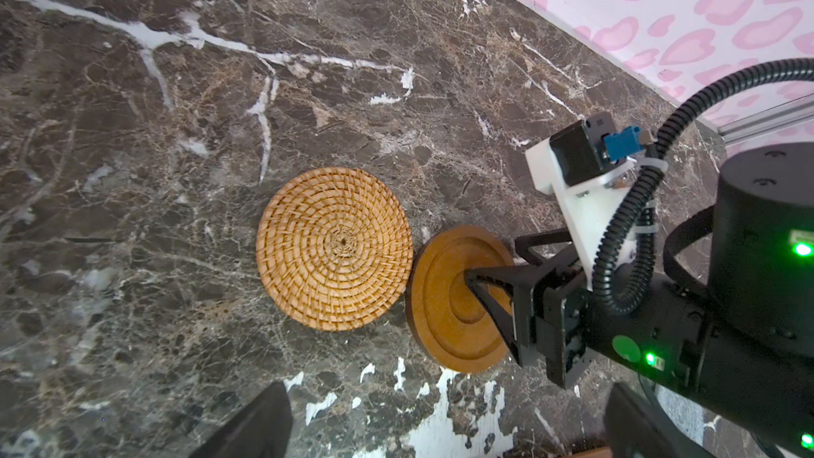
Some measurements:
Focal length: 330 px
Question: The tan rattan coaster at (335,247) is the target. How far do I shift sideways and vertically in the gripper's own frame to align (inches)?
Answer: It's 2.9 in to the left and 1.4 in down in the gripper's frame.

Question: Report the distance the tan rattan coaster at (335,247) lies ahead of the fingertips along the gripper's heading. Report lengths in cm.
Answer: 13.3 cm or so.

